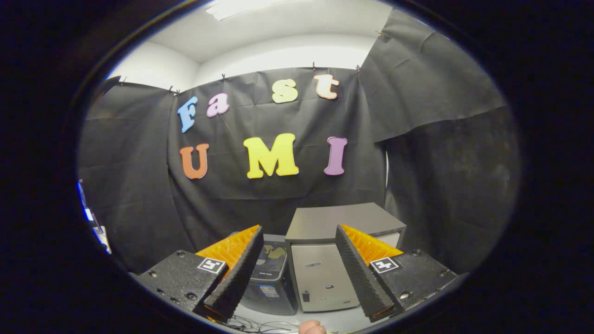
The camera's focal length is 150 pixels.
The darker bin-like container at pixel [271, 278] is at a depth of 16.7 inches.
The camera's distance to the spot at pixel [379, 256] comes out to 3.2 inches.
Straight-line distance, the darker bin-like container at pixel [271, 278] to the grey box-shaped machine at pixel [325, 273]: 9.2 inches.
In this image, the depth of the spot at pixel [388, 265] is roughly 2.4 inches.
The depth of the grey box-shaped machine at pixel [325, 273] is 14.2 inches.
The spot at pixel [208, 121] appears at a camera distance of 35.8 inches.
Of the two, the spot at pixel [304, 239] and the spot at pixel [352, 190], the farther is the spot at pixel [352, 190].
